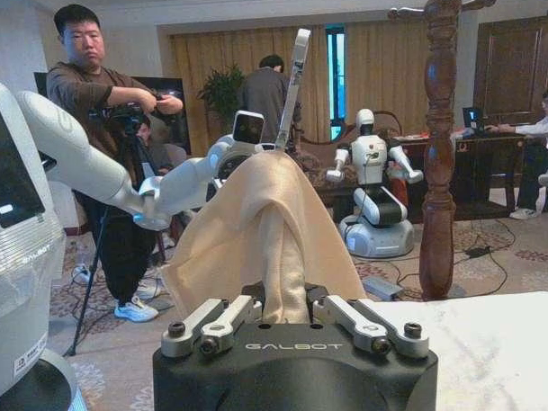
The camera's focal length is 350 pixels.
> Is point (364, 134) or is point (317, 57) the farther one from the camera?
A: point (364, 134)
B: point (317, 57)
B
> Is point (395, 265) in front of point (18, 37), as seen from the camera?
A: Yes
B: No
A
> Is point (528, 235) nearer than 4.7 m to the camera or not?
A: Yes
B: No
A
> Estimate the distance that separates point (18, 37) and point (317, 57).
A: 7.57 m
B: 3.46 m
B
